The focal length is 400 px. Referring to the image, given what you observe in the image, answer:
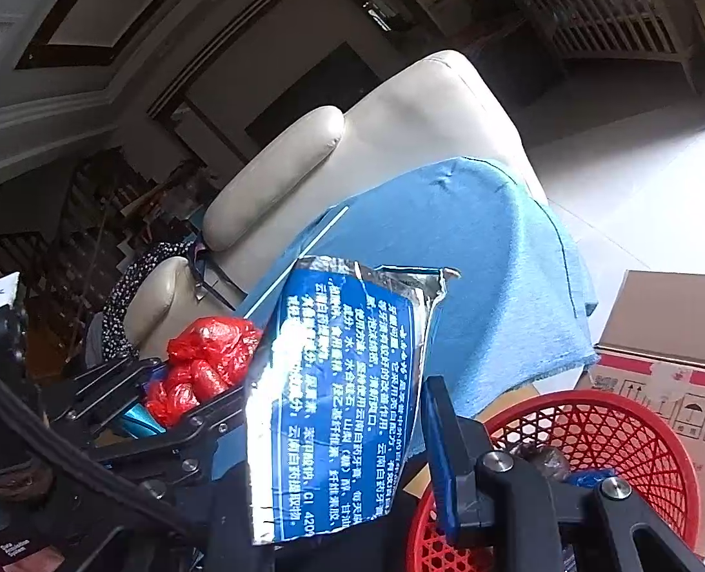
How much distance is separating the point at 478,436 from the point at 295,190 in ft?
3.31

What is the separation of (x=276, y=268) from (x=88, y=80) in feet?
12.89

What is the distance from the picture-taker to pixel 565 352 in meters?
0.35

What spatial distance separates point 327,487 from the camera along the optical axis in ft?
0.26

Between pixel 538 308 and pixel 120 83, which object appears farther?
pixel 120 83

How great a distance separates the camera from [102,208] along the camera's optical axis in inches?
144.73

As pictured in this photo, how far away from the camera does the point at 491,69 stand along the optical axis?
88.90 inches

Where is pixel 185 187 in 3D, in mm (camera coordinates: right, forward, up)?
(-1776, 3842, 1025)

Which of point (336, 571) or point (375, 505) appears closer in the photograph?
point (375, 505)

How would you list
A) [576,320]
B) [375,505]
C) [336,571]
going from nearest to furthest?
1. [375,505]
2. [336,571]
3. [576,320]

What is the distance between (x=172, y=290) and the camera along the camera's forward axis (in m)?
1.21

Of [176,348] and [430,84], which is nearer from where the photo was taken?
[176,348]

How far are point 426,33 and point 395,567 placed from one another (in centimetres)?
509.8

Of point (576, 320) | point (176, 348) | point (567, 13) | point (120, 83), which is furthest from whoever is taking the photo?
point (120, 83)

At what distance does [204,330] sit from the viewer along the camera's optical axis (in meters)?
0.20

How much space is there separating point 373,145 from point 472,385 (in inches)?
31.03

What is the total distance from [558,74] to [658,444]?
9.195ft

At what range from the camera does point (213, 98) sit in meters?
4.37

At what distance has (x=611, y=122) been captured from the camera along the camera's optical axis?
4.830 ft

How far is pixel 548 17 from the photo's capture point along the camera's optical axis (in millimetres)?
1759

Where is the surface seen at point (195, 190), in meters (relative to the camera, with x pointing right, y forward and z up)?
(-1.700, 3.961, 1.013)

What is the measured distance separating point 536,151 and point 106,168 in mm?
4685

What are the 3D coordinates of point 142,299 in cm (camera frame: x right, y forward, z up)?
(-71.2, 120.7, -4.6)
